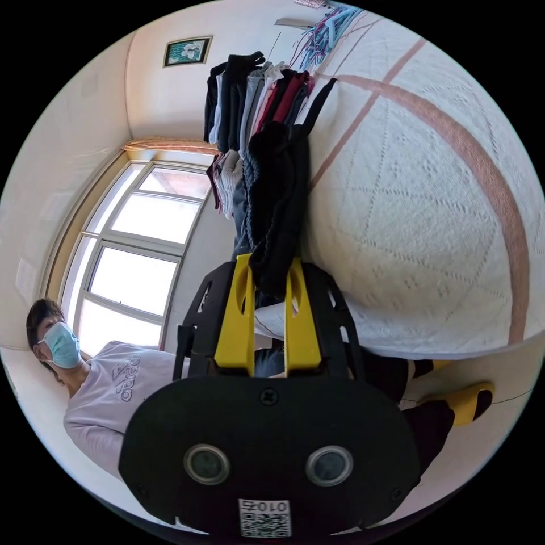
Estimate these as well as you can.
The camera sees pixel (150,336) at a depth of 1255 mm.
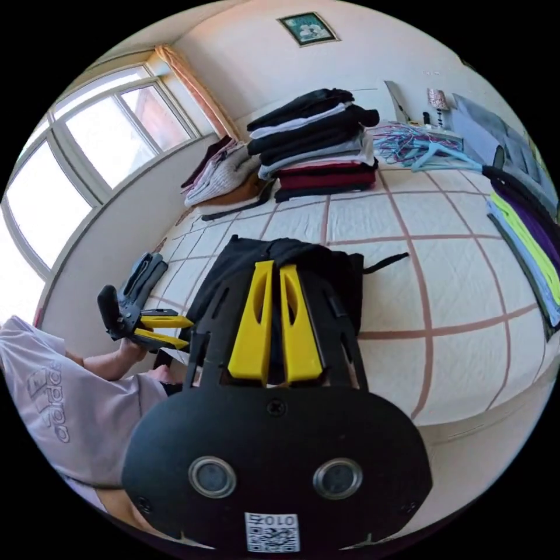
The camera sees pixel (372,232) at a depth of 328 mm.
